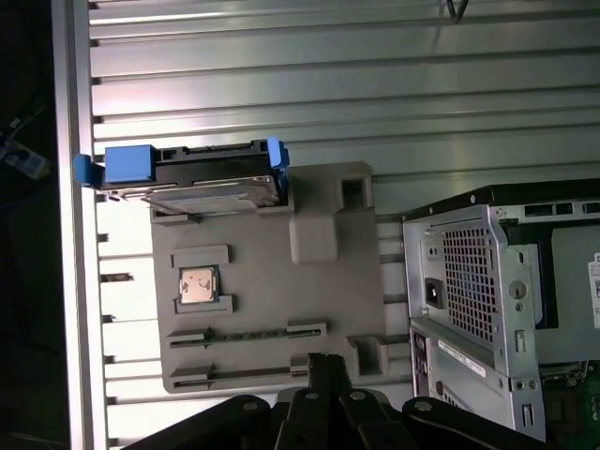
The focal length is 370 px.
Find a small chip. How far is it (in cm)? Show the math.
Location: (197, 281)
Endpoints: (180, 285), (216, 285)
Span in the image = 216 − 180 = 36 px
Physical span ≈ 3.3 cm
Depth = focal length × physical span / span in the image = 370 × 3.3 / 36 = 33.9 cm
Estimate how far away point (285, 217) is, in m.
0.36
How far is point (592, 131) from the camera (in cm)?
37.6
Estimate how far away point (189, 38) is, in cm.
37.5
